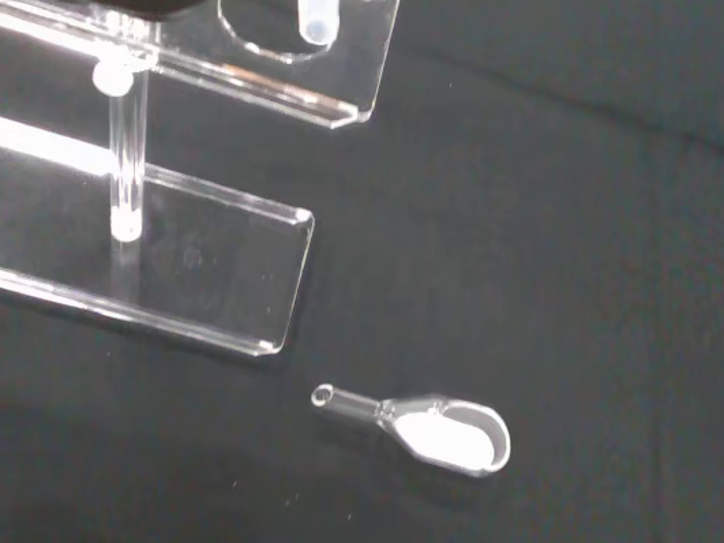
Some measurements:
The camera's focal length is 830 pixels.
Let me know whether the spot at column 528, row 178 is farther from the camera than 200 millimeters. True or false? True
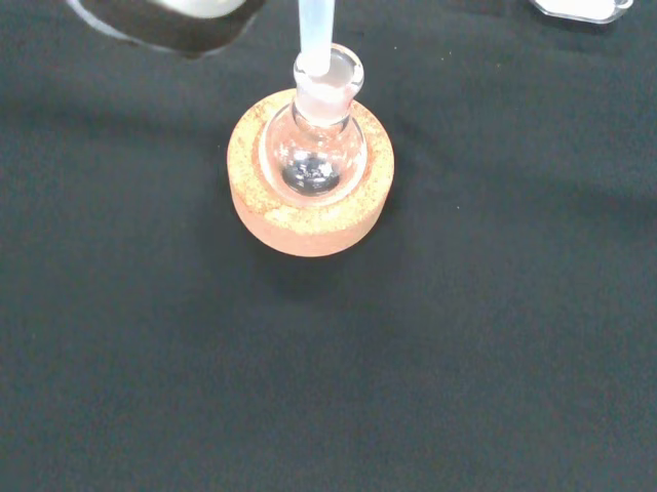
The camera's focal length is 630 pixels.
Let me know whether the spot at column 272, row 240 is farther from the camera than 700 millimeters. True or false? False
